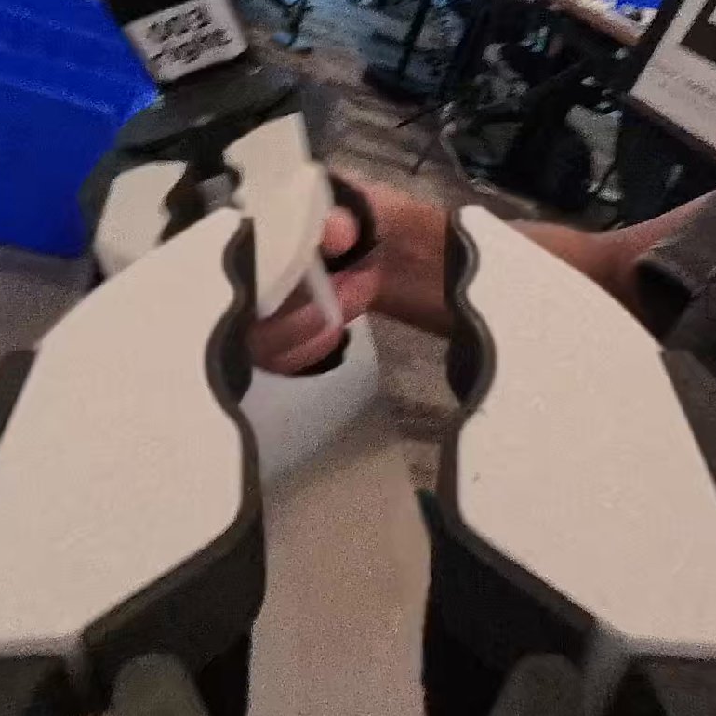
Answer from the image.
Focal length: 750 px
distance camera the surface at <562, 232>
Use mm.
roughly 492 millimetres
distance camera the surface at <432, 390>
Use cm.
roughly 178.2 centimetres
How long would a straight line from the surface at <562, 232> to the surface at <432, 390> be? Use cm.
roughly 129.9 centimetres
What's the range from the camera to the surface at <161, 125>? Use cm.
roughly 26.5 centimetres
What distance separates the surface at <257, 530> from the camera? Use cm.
roughly 7.5 centimetres
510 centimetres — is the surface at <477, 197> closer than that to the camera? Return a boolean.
true
